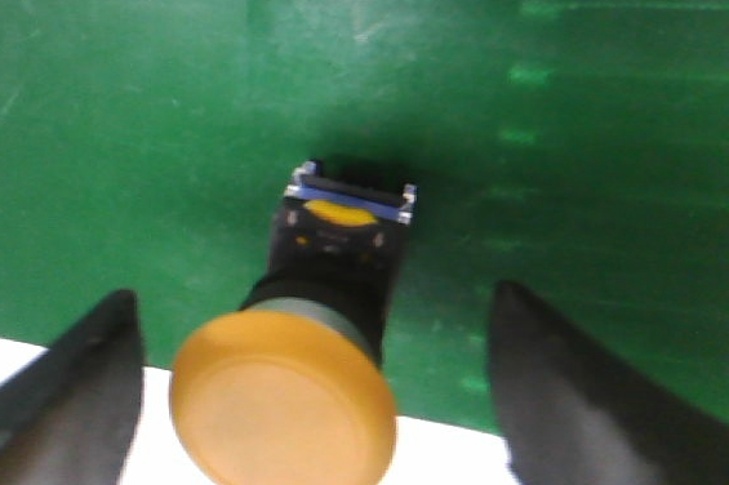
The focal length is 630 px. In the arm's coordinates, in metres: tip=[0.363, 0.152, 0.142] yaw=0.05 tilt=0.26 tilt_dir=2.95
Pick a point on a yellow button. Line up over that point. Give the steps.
Yellow button: at (280, 403)
Going straight down, the gripper lands at: (328, 336)
Error right in the picture ≈ -0.004 m
Error up in the picture ≈ -0.002 m
Picture right, in the arm's axes = (cos(yaw), sin(yaw)) = (cos(0.05), sin(0.05)) = (0.999, 0.050)
Picture up, in the arm's axes = (-sin(yaw), cos(yaw)) = (-0.050, 0.999)
Move = error right × picture right + error up × picture up = -0.004 × (0.999, 0.050) + (-0.002) × (-0.050, 0.999) = (-0.004, -0.002) m
New position = tip + move = (0.363, 0.152) + (-0.004, -0.002) = (0.359, 0.150) m
Length of the move = √((-0.004)² + (-0.002)²) = 0.004 m
Already lined up (within 0.02 m)? 0.004 < 0.02, so yes
